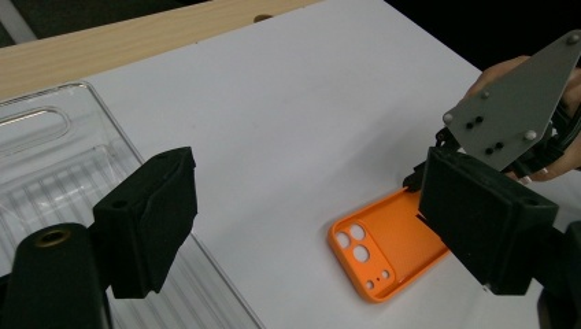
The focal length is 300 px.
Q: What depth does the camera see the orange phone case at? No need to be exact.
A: 280 mm
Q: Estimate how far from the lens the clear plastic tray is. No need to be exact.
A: 253 mm
